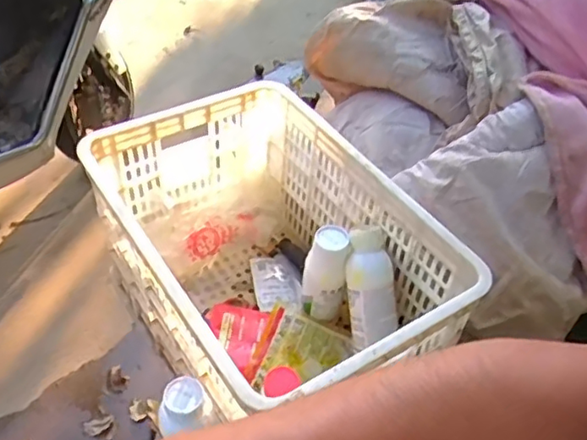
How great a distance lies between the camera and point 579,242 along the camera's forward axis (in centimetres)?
91.8

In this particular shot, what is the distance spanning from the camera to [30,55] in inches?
59.49

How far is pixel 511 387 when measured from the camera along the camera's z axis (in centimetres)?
27.2

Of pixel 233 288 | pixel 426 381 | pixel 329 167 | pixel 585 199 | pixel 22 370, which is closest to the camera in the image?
pixel 426 381

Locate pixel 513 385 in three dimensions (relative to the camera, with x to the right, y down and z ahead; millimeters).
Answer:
(98, 73, 272)

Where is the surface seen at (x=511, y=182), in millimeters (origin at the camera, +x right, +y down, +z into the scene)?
(323, -56, 909)

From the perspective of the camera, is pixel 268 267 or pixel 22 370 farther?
pixel 22 370

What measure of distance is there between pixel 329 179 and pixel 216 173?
0.22m

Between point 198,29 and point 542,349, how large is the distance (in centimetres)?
255.9

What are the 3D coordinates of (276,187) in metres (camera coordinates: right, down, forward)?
(-0.033, -0.061, 1.150)

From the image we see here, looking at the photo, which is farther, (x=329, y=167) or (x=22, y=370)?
(x=22, y=370)

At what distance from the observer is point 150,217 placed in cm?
103.6

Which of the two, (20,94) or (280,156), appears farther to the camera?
(20,94)

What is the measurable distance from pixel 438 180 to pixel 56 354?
3.411ft

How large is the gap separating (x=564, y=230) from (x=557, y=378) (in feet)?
2.31

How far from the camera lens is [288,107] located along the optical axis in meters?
1.03

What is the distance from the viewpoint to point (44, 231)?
1.76 m

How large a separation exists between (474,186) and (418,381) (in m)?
0.69

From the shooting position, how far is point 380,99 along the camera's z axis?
3.722 ft

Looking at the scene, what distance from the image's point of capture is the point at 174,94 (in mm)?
2384

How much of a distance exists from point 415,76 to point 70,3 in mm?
859

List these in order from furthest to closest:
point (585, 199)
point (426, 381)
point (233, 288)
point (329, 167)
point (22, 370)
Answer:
point (22, 370) > point (233, 288) > point (329, 167) > point (585, 199) > point (426, 381)

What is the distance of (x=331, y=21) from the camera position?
117.9cm
